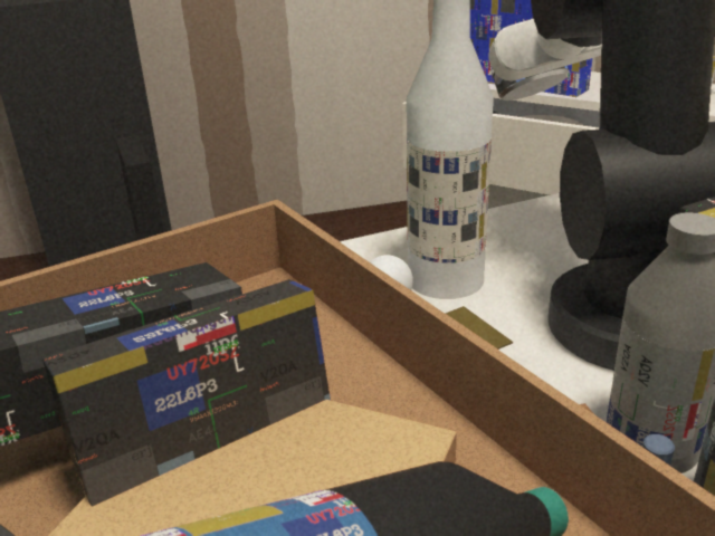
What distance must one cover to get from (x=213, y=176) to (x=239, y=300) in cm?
246.7

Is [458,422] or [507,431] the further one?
[458,422]

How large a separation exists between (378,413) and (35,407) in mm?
232

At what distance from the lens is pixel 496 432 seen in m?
0.53

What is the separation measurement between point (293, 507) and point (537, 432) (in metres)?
0.22

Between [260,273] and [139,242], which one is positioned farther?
[260,273]

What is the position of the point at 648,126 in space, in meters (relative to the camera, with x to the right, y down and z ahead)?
(0.213, -0.103, 0.542)

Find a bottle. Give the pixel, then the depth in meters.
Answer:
[669, 344], 0.455 meters

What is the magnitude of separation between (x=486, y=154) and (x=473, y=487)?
359 mm

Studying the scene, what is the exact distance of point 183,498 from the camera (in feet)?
1.52

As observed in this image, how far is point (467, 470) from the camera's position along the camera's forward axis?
384mm

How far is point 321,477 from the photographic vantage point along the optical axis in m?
0.47

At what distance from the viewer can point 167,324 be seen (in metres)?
0.49

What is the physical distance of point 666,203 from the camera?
0.54 meters

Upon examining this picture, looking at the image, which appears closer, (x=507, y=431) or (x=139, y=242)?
(x=507, y=431)

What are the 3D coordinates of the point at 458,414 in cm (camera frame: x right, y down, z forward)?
(7.7, 11.2, 56.3)

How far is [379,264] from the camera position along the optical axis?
0.68 m

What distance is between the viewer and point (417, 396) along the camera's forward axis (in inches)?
22.96

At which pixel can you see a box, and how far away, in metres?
(187, 385), 0.479 metres
